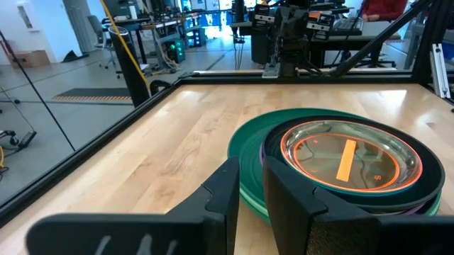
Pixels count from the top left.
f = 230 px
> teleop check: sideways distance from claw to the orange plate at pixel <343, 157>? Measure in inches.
right: 5.2 in
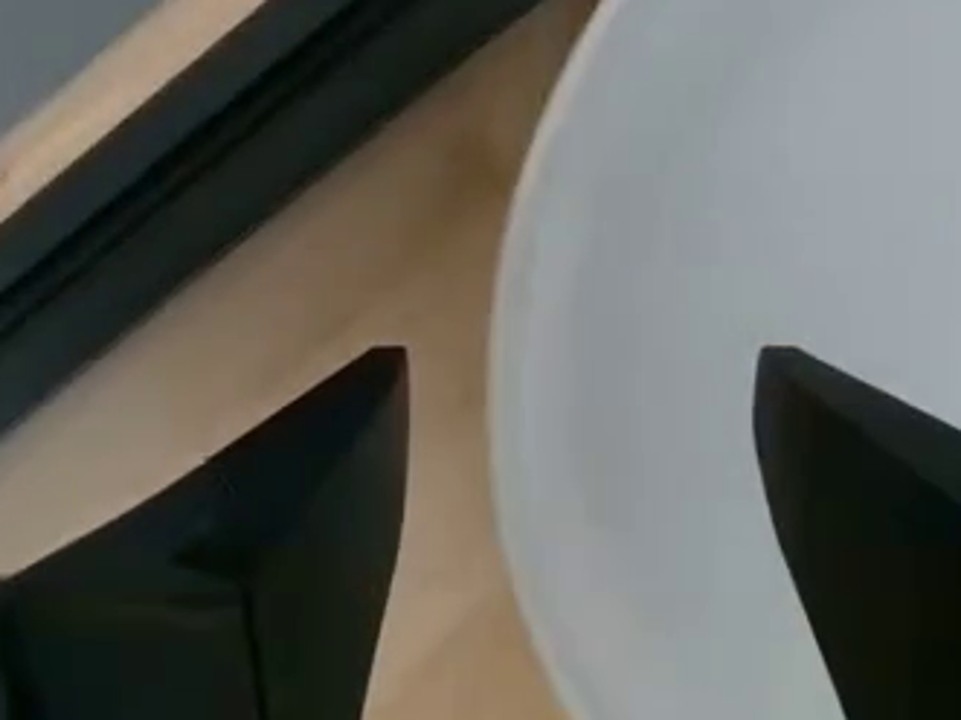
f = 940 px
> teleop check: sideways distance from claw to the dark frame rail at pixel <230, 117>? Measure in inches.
left: 1.6 in
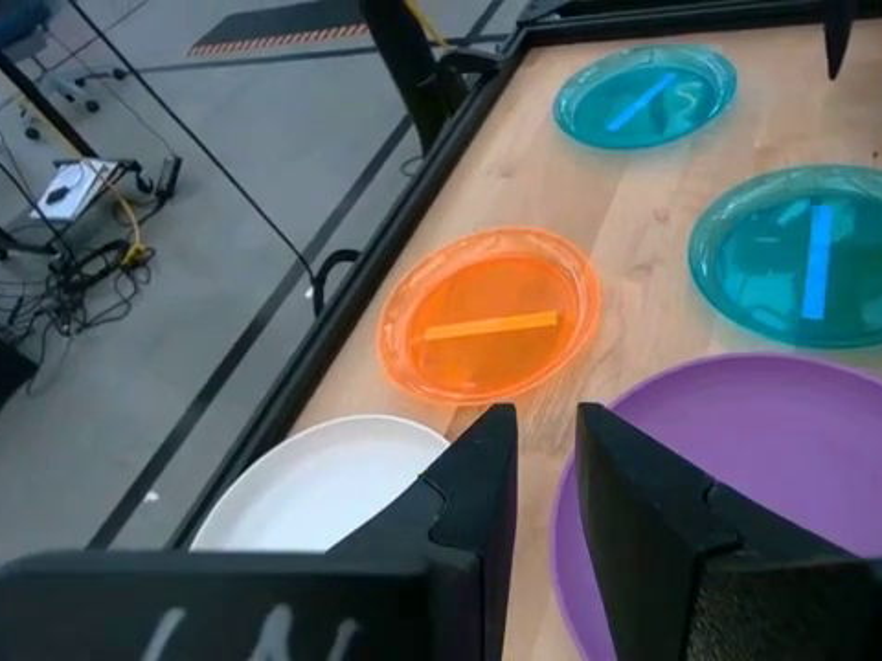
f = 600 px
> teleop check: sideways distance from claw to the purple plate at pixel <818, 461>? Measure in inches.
right: 5.9 in
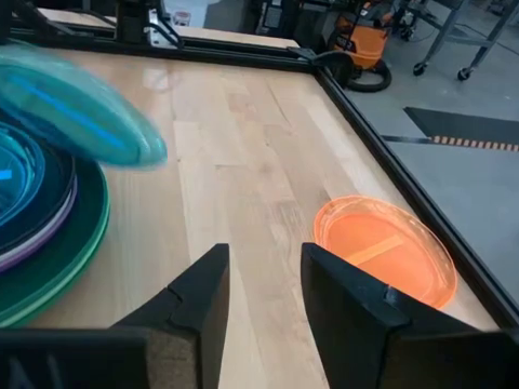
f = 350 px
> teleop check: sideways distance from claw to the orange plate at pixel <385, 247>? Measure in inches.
right: 6.5 in
